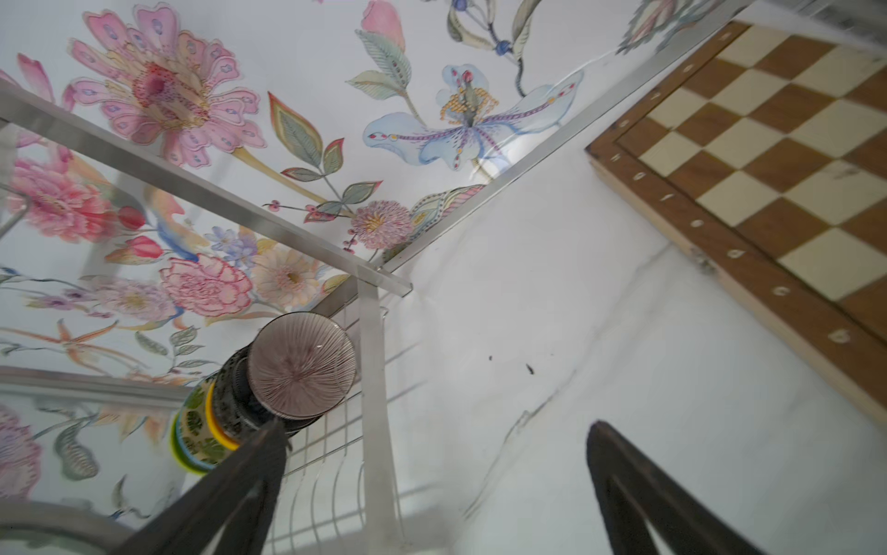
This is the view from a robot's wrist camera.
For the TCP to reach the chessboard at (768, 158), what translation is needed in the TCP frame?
Right by 19.5 centimeters, then up by 5.8 centimeters, then forward by 11.9 centimeters.
